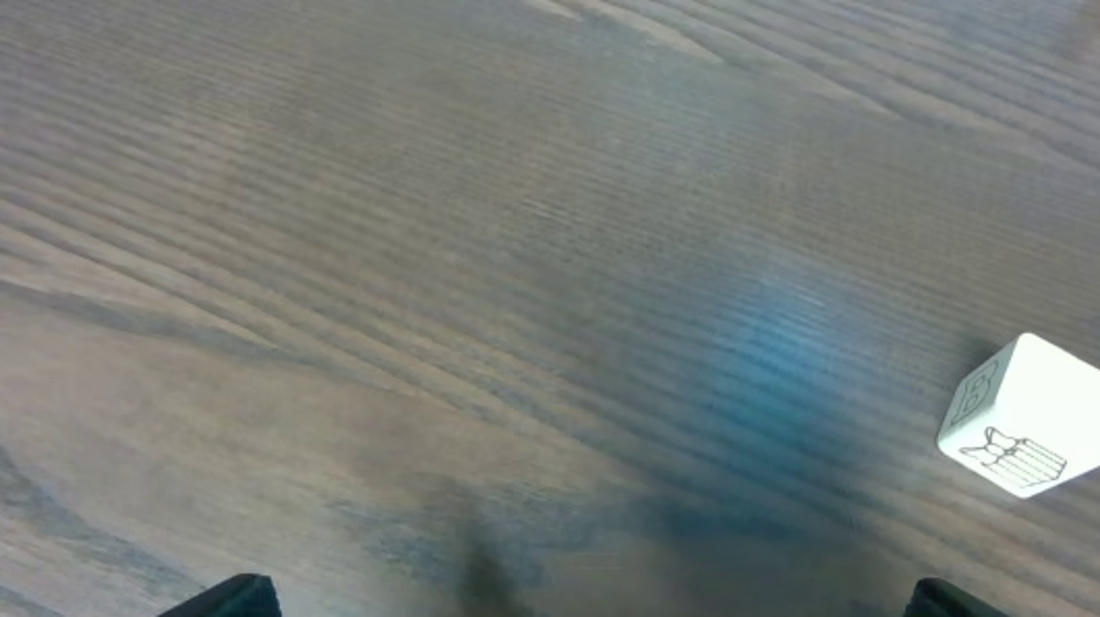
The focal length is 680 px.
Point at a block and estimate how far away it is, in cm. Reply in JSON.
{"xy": [1032, 410], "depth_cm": 17.8}
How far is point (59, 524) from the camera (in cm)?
17.2
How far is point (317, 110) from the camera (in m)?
0.24
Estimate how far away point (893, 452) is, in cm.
20.1
